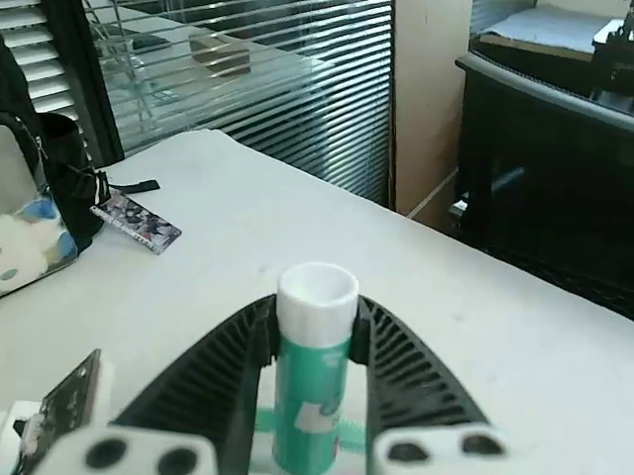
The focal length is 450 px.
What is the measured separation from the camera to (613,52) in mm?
1114

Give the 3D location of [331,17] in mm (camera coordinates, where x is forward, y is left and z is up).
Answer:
(1021, -12, 503)

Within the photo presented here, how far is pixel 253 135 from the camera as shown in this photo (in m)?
1.00

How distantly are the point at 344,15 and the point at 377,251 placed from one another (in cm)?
73.0

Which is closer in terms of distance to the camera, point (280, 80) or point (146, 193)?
point (146, 193)

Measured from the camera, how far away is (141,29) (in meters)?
0.73

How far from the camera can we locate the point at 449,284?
20.41 inches

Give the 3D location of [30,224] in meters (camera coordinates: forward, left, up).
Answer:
(0.462, 0.305, 0.014)

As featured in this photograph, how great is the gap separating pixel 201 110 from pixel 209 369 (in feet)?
2.81

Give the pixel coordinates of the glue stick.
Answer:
[313, 375]

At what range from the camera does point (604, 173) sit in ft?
1.82

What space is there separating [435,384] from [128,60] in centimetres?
79.6

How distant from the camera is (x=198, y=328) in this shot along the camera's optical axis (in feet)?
1.52

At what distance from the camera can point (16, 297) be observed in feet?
1.61

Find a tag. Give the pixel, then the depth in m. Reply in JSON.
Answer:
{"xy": [139, 223], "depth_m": 0.556}

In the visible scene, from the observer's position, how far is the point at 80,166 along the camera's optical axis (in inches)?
20.67

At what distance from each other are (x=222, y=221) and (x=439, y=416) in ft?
1.77

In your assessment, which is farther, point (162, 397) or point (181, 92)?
point (181, 92)

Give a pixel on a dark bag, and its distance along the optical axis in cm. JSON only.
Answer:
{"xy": [41, 189], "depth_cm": 46.5}

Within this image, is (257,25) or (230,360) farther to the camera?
(257,25)
